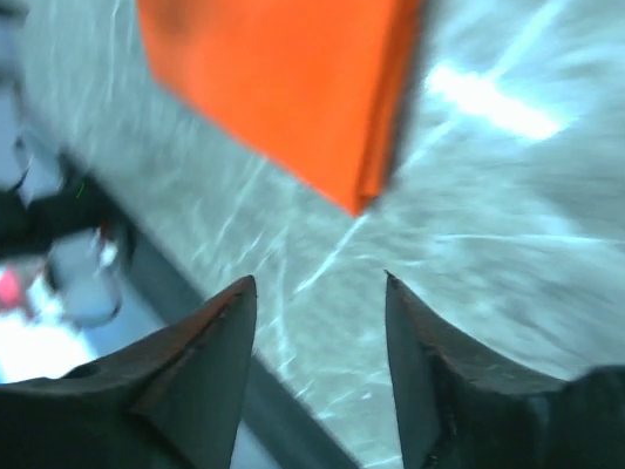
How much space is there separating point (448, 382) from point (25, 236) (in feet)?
1.850

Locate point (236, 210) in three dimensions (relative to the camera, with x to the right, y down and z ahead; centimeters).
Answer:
(-5.7, -1.8, 35.0)

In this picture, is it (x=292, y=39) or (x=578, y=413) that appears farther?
(x=292, y=39)

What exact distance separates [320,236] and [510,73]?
14.9 centimetres

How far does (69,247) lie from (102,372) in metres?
0.805

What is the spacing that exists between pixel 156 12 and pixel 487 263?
0.252 meters

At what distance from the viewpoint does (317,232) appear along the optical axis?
0.286 metres

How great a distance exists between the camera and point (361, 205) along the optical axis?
0.235 meters

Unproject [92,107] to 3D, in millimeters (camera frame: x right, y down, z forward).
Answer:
(-239, -138, 509)

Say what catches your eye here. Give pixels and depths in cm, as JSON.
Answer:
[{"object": "shirt", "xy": [303, 75], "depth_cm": 22.0}]

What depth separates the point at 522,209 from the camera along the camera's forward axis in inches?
7.10

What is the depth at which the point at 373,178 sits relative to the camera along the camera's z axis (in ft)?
0.719

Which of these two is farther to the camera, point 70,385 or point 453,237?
point 453,237

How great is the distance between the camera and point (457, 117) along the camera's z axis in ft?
0.618

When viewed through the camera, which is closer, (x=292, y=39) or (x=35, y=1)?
(x=292, y=39)

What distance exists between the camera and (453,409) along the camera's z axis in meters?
0.061

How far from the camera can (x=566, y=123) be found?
157 mm

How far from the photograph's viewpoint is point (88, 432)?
53 mm
